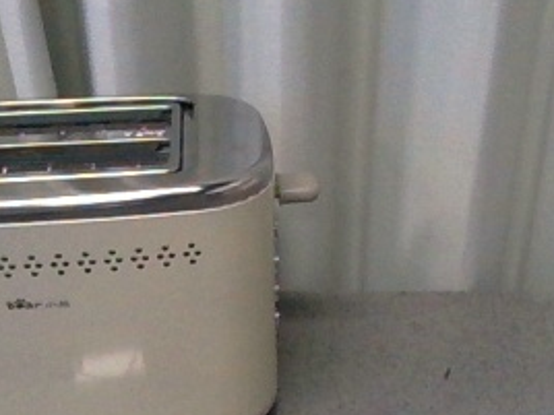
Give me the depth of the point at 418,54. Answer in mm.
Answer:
609 mm.
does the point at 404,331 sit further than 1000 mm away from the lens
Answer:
No.
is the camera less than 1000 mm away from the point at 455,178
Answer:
Yes.
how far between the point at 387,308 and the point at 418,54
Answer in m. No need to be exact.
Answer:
0.19 m.
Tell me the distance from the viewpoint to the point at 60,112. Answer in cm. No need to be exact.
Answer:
52 cm.
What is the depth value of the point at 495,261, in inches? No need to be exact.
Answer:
27 in.
